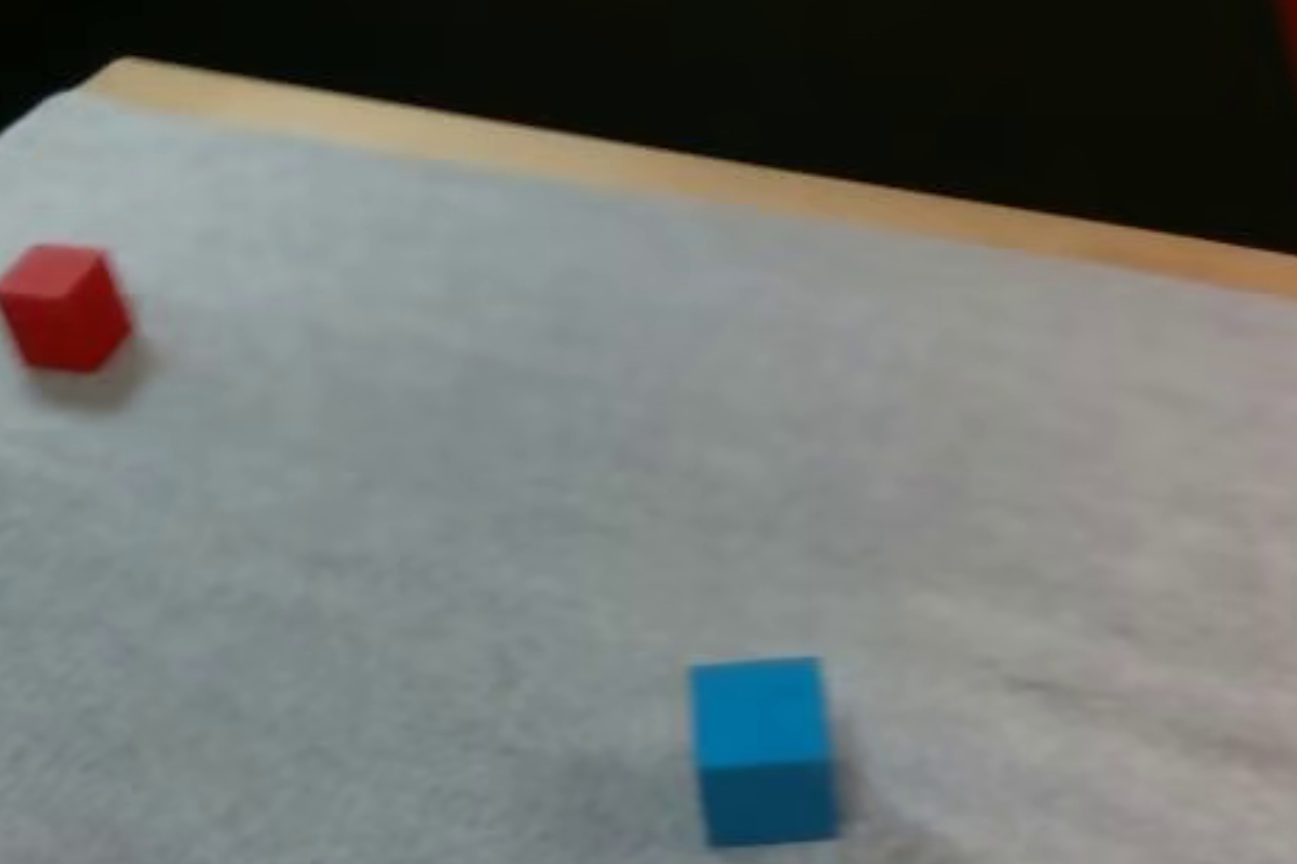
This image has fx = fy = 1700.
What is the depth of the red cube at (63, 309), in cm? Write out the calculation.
Physical size ≈ 5.8 cm
Edges: (39, 247), (87, 369)
Size in the image = √((87 − 39)² + (369 − 247)²) = 131 px
Depth = focal length × physical size / size in the image = 1700 × 5.8 / 131 = 75.3 cm
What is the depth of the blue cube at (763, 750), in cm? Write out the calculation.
Physical size ≈ 5.5 cm
Edges: (756, 660), (771, 844)
Size in the image = √((771 − 756)² + (844 − 660)²) = 185 px
Depth = focal length × physical size / size in the image = 1700 × 5.5 / 185 = 50.5 cm
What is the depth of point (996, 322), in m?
0.68
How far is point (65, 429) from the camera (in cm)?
72.3
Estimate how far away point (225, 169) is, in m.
0.86
